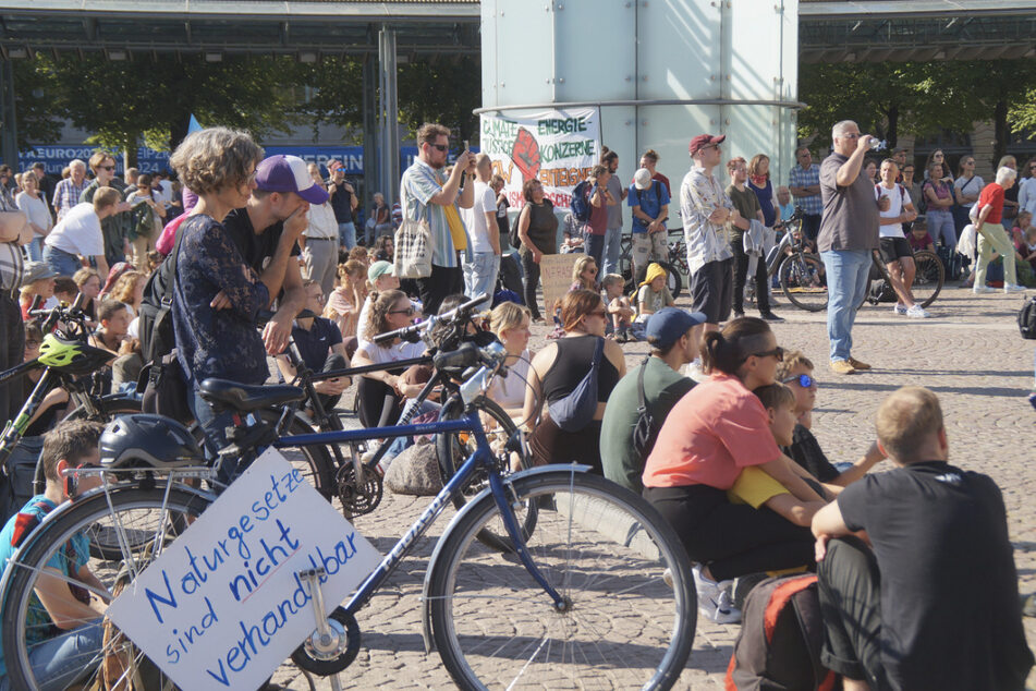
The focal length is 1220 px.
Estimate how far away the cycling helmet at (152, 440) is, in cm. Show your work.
Opposite edges: (99, 453), (202, 452)
True size ≈ 31.1 cm
Size in the image = √((202 - 99)² + (453 - 452)²) = 103 px
Distance from the camera = focal length · true size / size in the image = 1220 · 31.1 / 103 = 368.4 cm
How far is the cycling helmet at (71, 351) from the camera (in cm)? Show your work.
Opposite edges: (43, 338), (113, 358)
True size ≈ 31.3 cm
Size in the image = √((113 - 43)² + (358 - 338)²) = 73 px
Distance from the camera = focal length · true size / size in the image = 1220 · 31.3 / 73 = 523.1 cm
